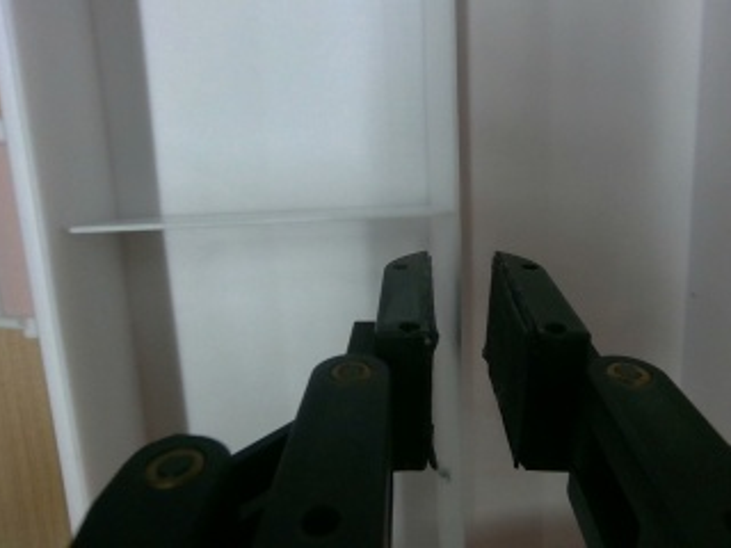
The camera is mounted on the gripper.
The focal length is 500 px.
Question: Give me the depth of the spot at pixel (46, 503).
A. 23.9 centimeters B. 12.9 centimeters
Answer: A. 23.9 centimeters

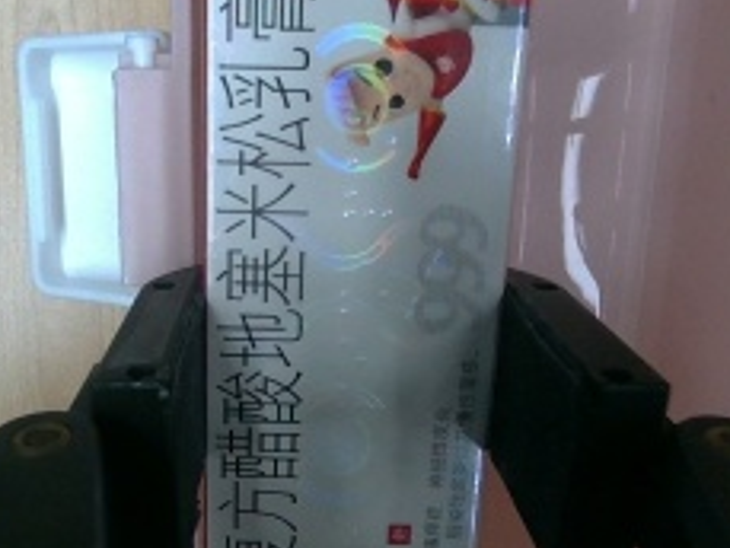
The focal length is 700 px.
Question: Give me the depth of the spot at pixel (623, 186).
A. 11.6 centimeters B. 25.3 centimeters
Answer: B. 25.3 centimeters

